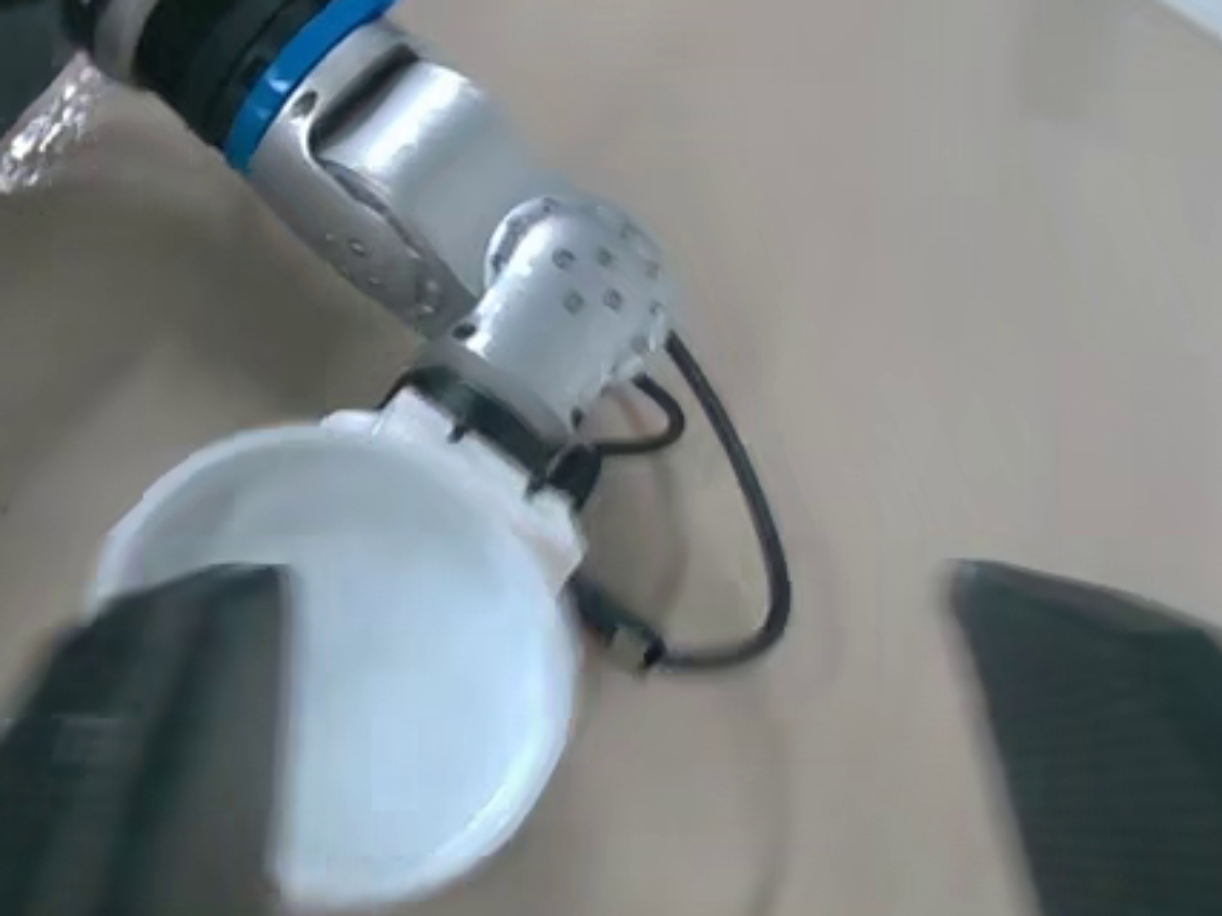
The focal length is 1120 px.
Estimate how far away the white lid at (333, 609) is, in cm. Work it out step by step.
Physical span ≈ 7.2 cm
Opposite edges: (229, 440), (485, 854)
Apparent span = √((485 − 229)² + (854 − 440)²) = 487 px
Distance = focal length × physical span ÷ apparent span = 1120 × 7.2 ÷ 487 = 16.6 cm
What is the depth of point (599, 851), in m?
0.313
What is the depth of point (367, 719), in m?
0.165
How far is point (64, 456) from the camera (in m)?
0.317
